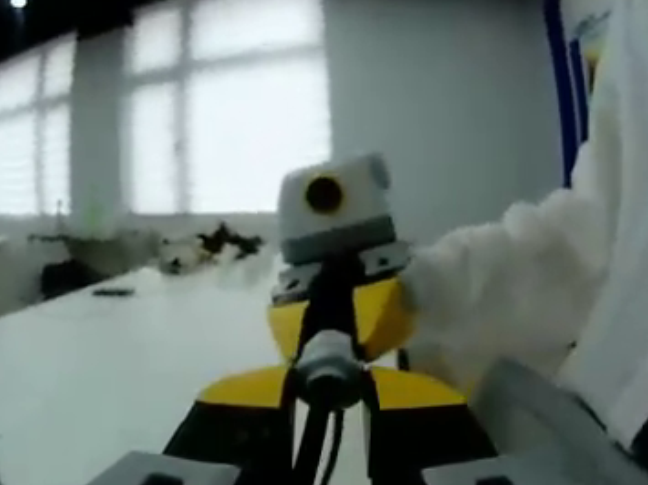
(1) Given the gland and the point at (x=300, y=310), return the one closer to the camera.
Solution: The gland
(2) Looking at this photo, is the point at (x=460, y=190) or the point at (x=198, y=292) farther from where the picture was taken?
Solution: The point at (x=460, y=190)
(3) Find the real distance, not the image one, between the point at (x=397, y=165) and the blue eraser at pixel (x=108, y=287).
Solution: I don't see any blue eraser in this image.
